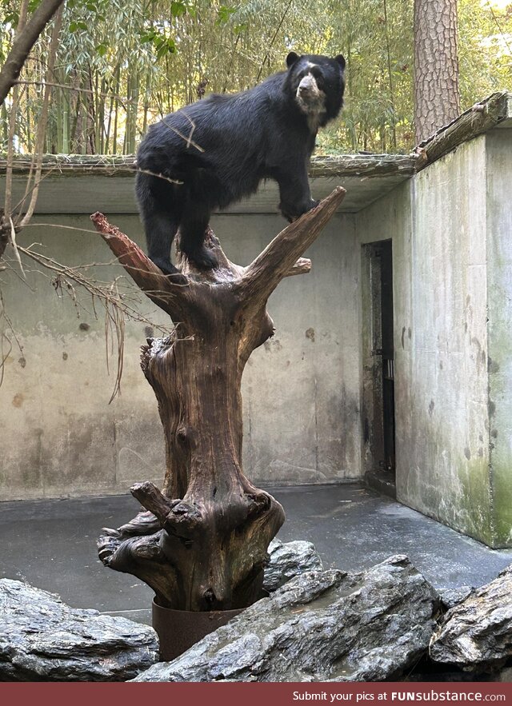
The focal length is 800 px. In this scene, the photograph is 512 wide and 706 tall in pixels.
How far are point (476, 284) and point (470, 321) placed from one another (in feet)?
0.82

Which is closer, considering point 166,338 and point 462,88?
point 166,338

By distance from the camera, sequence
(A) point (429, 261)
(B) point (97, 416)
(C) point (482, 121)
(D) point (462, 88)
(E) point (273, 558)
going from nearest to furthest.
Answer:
(E) point (273, 558) → (C) point (482, 121) → (A) point (429, 261) → (B) point (97, 416) → (D) point (462, 88)

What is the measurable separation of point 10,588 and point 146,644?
2.56 feet

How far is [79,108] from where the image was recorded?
6168 mm

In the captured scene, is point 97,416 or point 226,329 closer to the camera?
point 226,329

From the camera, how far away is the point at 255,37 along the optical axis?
712 centimetres

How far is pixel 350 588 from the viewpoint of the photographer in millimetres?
3148

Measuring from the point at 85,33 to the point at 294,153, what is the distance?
3021 millimetres

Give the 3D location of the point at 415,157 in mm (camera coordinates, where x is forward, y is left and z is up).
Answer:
(5855, -1165, 1425)

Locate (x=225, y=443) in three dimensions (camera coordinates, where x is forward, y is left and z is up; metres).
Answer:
(3.31, 0.13, -0.37)

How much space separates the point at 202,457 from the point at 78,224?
433cm

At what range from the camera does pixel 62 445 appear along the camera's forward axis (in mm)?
7016

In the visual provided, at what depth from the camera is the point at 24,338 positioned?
6.98 metres

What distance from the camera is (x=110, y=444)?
279 inches

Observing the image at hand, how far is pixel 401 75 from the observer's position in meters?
8.31

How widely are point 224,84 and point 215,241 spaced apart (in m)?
3.97

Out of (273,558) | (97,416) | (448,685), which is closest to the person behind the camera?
(448,685)

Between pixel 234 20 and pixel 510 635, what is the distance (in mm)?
5584

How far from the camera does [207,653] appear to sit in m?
2.68

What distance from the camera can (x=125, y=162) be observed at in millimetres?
5344

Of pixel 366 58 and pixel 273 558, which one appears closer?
pixel 273 558

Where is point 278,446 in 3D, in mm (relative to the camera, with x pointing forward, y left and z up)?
(7273, -200, -849)
